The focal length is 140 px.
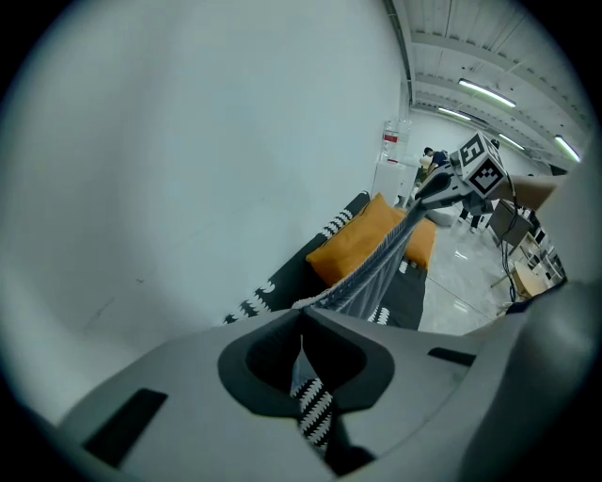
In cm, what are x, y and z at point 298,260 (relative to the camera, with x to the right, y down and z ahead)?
(-0.6, 9.0, 63.6)

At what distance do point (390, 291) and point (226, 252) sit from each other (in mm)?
901

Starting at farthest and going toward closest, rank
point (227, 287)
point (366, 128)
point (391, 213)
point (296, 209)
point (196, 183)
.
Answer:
point (391, 213) > point (366, 128) > point (296, 209) > point (227, 287) > point (196, 183)

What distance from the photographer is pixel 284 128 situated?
0.345 m

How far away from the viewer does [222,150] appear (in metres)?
0.252

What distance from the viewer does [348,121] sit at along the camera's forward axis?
58.7cm

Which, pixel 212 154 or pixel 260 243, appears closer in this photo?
pixel 212 154

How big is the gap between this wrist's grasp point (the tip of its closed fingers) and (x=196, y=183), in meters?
0.306

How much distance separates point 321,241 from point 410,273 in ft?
2.309

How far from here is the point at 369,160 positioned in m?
1.054

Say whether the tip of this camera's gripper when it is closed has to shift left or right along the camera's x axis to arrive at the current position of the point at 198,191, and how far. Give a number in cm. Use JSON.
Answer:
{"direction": "left", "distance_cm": 21.8}

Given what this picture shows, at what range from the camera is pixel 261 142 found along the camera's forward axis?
31.5 centimetres

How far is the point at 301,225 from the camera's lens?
606 millimetres

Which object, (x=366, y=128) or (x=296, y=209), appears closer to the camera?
(x=296, y=209)

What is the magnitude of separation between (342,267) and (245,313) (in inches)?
17.78

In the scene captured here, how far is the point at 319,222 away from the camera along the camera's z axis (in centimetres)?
73.0

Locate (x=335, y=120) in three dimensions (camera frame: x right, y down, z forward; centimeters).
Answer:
(15.5, -52.6, 50.2)

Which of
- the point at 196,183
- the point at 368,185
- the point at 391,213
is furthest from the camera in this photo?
the point at 368,185

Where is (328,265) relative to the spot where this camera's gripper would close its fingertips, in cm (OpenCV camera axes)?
(11.9, 6.0, 50.5)

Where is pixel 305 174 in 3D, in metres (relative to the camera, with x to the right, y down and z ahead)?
(0.020, -0.244, 0.499)

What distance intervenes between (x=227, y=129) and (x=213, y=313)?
1.688ft

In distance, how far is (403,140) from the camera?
1.128 metres

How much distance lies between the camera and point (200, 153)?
22.2 centimetres

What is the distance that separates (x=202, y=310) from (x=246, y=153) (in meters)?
0.455

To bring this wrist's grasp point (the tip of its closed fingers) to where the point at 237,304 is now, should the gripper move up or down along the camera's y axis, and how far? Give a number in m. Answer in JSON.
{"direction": "down", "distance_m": 0.180}

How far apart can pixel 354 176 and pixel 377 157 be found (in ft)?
2.377

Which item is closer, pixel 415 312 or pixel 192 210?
pixel 192 210
